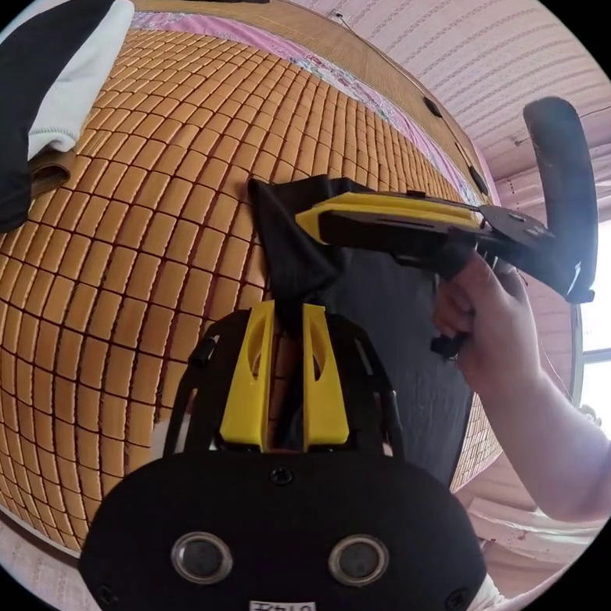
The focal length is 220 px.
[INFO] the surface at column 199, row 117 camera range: 217 mm
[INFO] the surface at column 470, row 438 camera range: 526 mm
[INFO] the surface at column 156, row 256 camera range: 185 mm
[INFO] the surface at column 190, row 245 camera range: 203 mm
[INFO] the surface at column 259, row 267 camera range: 243 mm
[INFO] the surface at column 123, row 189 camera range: 166 mm
